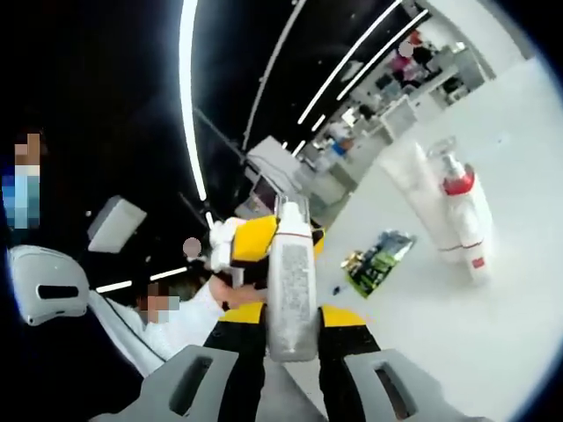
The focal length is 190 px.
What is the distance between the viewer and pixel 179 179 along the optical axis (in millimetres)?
2748

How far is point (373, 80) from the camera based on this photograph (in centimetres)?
274.7

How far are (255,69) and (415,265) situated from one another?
3.256 m

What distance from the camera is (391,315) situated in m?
0.227

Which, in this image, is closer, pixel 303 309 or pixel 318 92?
pixel 303 309

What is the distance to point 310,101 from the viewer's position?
3826 mm

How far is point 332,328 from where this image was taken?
0.250 ft

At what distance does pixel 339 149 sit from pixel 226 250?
3060 mm

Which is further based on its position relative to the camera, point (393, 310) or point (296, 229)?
point (393, 310)

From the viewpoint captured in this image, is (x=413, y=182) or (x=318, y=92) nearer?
(x=413, y=182)

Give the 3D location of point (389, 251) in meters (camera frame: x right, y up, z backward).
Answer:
(0.199, -0.064, -0.348)

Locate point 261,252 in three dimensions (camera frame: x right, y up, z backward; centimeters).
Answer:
(-2.3, -2.4, -13.4)

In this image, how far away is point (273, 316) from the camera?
0.294ft

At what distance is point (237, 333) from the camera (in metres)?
0.068

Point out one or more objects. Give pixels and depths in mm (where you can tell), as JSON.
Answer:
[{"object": "red collar", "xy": [459, 184]}, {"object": "white tube", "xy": [419, 186], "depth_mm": 174}, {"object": "white table", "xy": [457, 343]}, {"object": "person", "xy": [167, 309]}, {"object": "green packet", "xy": [377, 260], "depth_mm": 359}, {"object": "white bottle", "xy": [291, 280], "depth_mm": 102}]

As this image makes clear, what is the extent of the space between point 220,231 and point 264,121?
14.279 feet

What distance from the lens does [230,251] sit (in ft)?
0.515

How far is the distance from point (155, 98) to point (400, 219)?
2.391 m
